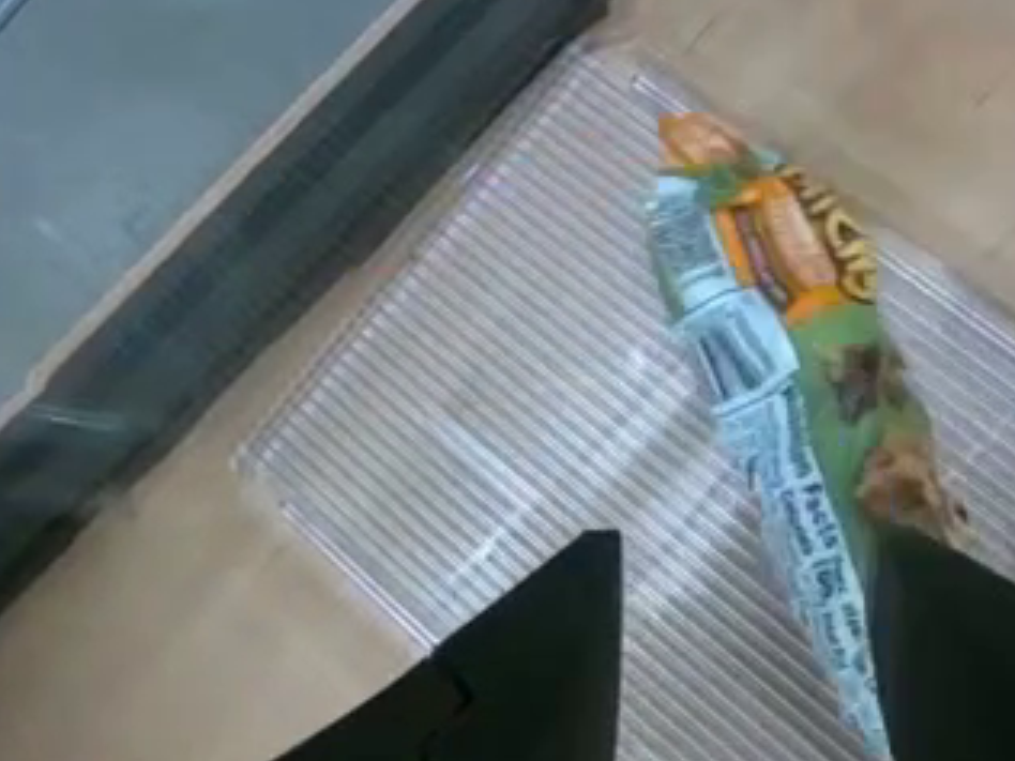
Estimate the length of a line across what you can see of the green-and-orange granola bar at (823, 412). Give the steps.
Real span: about 3.4 cm
Edge pixels: (733, 451), (911, 376)
Span in the image = sqrt((911 - 733)^2 + (451 - 376)^2) = 193 px
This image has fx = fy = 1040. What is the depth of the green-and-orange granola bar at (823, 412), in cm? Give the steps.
Depth = focal length * real span / span in the image = 1040 * 3.4 / 193 = 18.3 cm
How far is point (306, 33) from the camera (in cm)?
20.8
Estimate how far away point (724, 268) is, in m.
0.187
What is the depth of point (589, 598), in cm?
8.6
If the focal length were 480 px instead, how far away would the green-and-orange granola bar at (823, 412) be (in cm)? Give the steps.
Depth = focal length * real span / span in the image = 480 * 3.4 / 193 = 8.5 cm
